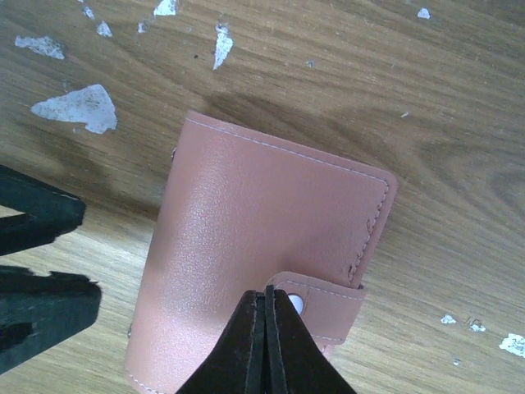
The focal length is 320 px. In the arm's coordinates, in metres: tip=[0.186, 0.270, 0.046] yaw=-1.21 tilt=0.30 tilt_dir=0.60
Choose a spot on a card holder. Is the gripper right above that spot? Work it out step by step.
Card holder: pixel (261, 209)
Spot straight below the gripper: (268, 288)
Gap right in the image: about -0.001 m
Gap up in the image: about 0.027 m
Image right, in the arm's axes = (cos(yaw), sin(yaw)) = (cos(-1.21), sin(-1.21)) = (0.353, -0.936)
Image up, in the arm's axes = (-sin(yaw), cos(yaw)) = (0.936, 0.353)
Move = gap right * image right + gap up * image up = -0.001 * (0.353, -0.936) + 0.027 * (0.936, 0.353) = (0.025, 0.010) m
Target = tip + move = (0.186, 0.270) + (0.025, 0.010) = (0.211, 0.280) m
Distance to move = sqrt(0.025^2 + 0.010^2) = 0.027 m
Lined up (within 0.02 m)? 0.027 >= 0.02, so no
